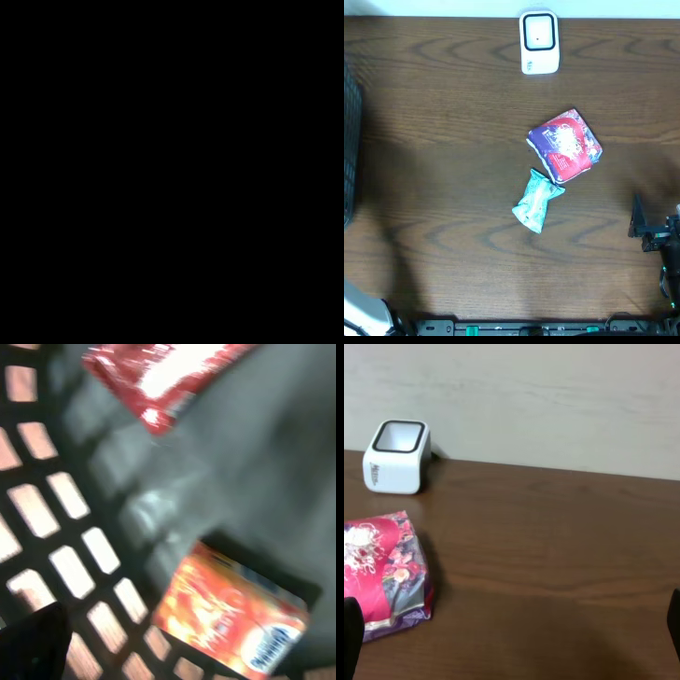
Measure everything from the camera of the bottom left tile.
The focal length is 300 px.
Operator: By how much should the gripper move forward to bring its tips level with the glossy orange-red packet at <230, 618>? (in centimetres) Digits only.
Robot: 4.8
Operator: Relative to my fingertips, how far to the side is the glossy orange-red packet at <230, 618>? (in centimetres) Digits only. Count right as positive.
Robot: +1.0
